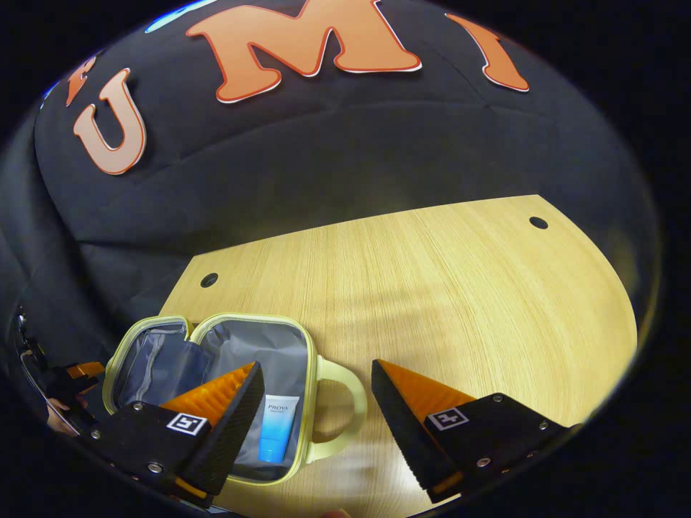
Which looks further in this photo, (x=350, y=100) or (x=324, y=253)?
(x=324, y=253)

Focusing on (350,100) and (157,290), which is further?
(157,290)

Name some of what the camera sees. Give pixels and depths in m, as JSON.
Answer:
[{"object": "wooden table", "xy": [424, 288], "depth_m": 0.368}, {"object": "small suitcase", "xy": [273, 349], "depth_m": 0.329}]

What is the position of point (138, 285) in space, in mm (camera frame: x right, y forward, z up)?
(-699, 547, -100)

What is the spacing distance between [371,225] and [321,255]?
14.4 centimetres

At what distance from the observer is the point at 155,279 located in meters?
0.583

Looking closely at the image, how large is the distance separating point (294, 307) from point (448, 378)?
11.11 inches

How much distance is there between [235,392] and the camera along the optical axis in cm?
9.3

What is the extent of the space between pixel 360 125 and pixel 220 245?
464mm

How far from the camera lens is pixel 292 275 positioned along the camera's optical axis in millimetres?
449

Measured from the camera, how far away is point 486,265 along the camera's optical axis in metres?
0.373

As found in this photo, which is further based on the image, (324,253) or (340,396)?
(324,253)

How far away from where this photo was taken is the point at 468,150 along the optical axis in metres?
0.375

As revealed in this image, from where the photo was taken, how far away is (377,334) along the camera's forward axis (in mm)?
323

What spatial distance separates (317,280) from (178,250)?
16.71 inches

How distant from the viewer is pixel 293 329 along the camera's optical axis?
299mm

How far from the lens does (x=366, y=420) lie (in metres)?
0.224

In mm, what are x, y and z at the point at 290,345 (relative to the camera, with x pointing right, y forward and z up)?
(-79, 316, -148)
